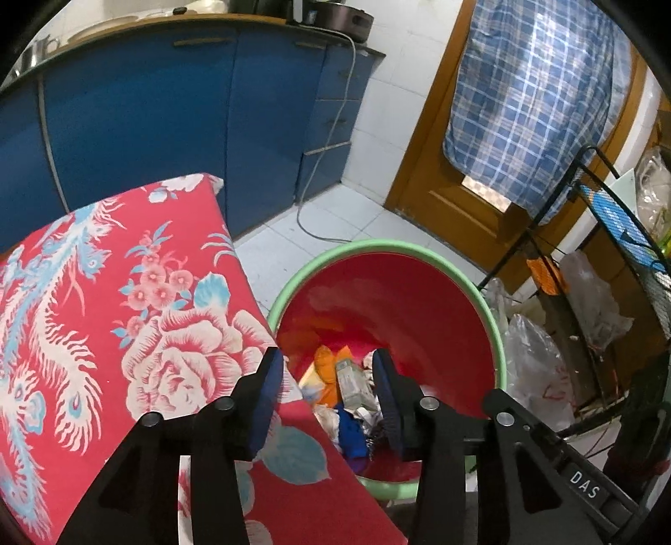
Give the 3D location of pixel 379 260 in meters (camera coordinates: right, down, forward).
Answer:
(0.054, -0.030, 0.282)

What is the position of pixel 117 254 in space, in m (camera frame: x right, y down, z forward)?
(-0.192, -0.030, 0.175)

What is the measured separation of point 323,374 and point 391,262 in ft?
0.706

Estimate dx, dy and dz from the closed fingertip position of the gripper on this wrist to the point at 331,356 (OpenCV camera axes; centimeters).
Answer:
(0.2, 7.7, 27.9)

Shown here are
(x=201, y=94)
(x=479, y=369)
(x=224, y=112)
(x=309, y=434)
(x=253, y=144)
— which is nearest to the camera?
(x=309, y=434)

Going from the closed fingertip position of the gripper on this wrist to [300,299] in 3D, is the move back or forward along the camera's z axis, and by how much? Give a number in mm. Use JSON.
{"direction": "forward", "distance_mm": 126}

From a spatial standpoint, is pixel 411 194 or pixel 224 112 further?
pixel 411 194

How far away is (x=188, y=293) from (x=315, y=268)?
11.9 cm

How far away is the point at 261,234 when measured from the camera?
1.003 m

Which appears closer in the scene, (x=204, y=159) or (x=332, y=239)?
(x=204, y=159)

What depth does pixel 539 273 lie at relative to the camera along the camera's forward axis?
1.324ft

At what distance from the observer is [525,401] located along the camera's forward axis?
0.371 m

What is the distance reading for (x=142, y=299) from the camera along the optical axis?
0.519 ft

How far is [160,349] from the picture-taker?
14.1 centimetres

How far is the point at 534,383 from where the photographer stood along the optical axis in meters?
0.381

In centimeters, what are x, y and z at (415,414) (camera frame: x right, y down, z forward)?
(2.8, 4.2, 7.5)

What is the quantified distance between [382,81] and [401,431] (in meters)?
1.319

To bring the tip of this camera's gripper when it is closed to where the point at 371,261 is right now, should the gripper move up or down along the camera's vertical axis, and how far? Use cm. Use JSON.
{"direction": "up", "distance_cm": 6.3}

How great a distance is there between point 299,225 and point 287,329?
2.927 feet

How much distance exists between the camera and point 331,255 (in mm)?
252

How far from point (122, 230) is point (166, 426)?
220 mm

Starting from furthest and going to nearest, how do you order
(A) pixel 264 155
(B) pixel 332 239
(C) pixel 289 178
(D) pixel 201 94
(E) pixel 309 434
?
(B) pixel 332 239
(C) pixel 289 178
(A) pixel 264 155
(D) pixel 201 94
(E) pixel 309 434

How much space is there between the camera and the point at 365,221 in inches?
47.84

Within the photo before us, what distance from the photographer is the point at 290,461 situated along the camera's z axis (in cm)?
12.0

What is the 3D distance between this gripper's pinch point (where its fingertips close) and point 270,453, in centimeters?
6.8

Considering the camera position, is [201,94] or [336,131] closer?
[201,94]

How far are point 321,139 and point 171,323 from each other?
1.048 m
